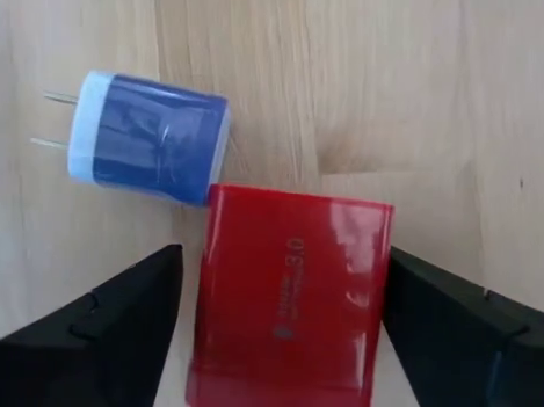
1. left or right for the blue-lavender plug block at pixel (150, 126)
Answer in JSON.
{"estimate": "left"}
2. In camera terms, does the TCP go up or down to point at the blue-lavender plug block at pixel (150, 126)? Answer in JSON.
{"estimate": "up"}
